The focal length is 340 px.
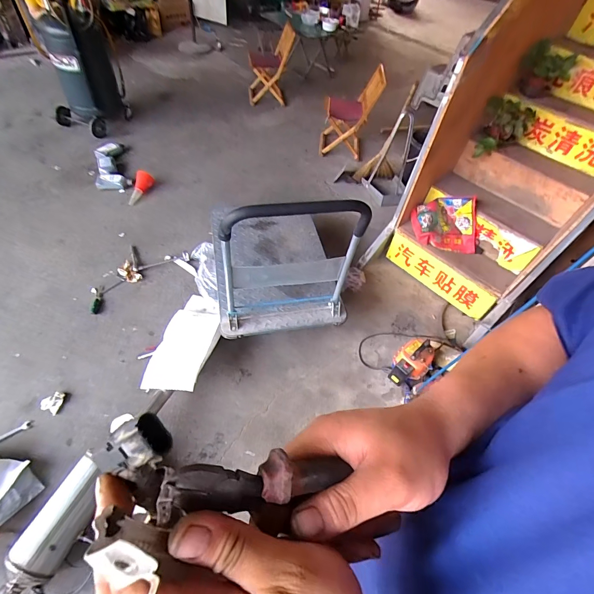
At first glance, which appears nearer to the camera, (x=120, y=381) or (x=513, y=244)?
(x=120, y=381)

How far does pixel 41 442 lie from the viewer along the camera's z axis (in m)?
1.230

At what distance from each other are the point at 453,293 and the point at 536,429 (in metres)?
1.659

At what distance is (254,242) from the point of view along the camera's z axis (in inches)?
68.02

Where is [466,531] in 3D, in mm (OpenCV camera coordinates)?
(108, 150, 216)

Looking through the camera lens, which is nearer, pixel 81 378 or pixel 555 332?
pixel 555 332

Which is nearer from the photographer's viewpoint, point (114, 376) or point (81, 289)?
point (114, 376)

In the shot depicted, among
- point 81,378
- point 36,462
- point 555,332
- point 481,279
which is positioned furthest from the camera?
point 481,279

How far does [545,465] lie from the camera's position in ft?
0.646

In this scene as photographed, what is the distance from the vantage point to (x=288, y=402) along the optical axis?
1.404 m

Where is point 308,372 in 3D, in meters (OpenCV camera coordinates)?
(0.048, 0.324, 1.455)

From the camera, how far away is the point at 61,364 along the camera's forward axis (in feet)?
4.824

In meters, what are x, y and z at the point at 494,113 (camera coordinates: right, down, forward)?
(1.218, -1.134, 2.084)

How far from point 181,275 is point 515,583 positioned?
175.9 centimetres

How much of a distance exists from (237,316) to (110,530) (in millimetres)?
1248

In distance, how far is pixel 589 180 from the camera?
1745 mm

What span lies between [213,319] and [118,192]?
4.441ft

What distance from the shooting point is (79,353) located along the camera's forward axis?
1.486m

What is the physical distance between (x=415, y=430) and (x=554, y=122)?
240.6cm

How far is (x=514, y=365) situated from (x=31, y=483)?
1533 millimetres

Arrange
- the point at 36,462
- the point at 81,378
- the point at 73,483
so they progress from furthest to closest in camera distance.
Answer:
the point at 81,378, the point at 36,462, the point at 73,483

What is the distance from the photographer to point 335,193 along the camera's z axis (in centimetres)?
250.2

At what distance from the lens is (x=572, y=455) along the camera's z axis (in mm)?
187
